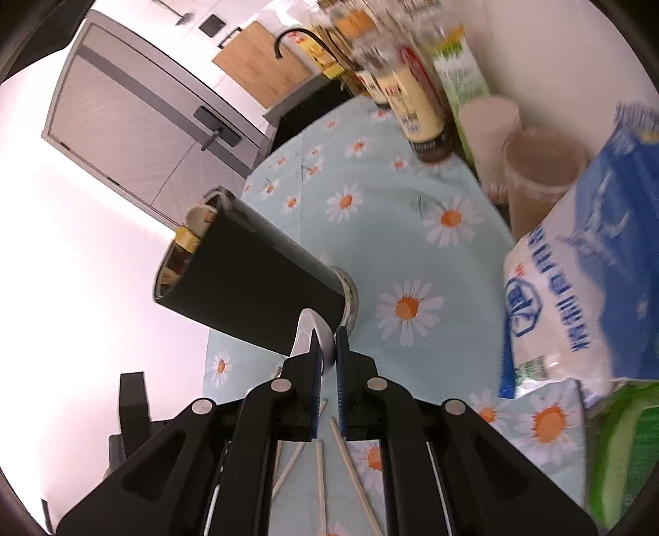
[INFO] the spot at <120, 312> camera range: 105.5 cm
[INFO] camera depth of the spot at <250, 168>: 120.7 cm
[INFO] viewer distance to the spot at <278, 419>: 6.8 cm
